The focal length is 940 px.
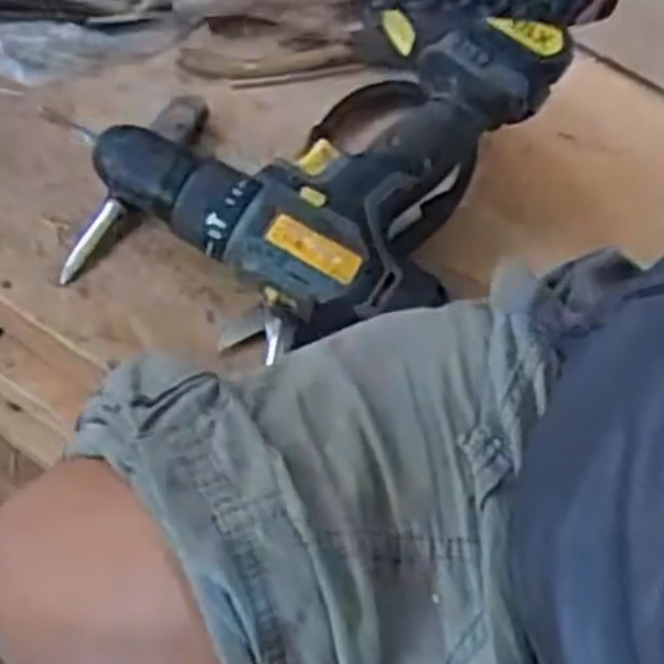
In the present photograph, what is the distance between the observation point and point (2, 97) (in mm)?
583

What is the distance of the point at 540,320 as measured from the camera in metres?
0.437

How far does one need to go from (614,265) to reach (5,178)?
1.146 feet

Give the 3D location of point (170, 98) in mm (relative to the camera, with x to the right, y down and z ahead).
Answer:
(-105, -151, 604)

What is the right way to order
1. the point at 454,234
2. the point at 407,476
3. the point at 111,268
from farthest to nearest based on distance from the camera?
the point at 454,234 → the point at 111,268 → the point at 407,476

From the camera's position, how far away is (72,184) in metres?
0.565

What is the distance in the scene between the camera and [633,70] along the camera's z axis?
2.125ft

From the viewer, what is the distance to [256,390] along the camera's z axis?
438 millimetres

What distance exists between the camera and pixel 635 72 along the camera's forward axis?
648mm

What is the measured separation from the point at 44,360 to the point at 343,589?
29.4cm

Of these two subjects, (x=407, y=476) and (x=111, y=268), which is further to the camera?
(x=111, y=268)

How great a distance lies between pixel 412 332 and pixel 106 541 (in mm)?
177

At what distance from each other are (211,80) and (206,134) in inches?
1.62

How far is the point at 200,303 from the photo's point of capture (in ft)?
1.806

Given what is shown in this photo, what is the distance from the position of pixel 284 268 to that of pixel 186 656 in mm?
206

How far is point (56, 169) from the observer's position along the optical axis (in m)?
0.571

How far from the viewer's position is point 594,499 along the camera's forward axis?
309 mm

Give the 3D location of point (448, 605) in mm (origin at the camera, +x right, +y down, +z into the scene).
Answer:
(47, 115, 404)

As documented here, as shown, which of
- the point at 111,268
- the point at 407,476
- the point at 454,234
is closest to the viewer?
the point at 407,476

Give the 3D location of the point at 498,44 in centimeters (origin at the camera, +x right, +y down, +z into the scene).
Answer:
(8.8, -15.7, 53.6)

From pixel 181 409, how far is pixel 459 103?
0.248 m

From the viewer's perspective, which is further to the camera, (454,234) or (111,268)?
(454,234)
